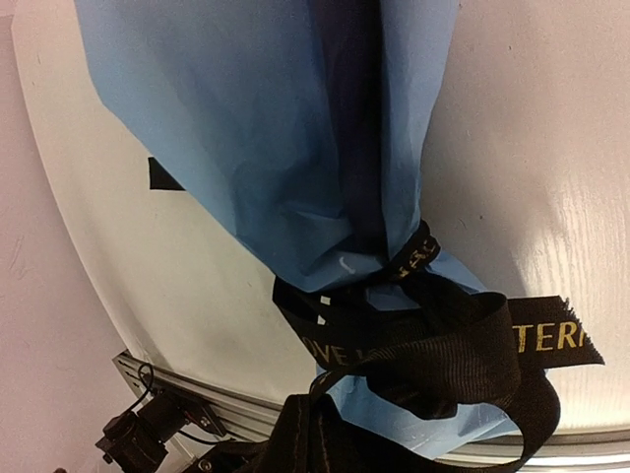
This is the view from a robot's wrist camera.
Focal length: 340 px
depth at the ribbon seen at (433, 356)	3.5 inches
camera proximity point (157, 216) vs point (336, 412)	point (336, 412)
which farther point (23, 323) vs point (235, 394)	point (23, 323)
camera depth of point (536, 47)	3.8 inches
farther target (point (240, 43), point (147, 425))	point (147, 425)
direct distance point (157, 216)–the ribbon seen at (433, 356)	10.5 inches
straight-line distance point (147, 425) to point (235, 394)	6.5 inches
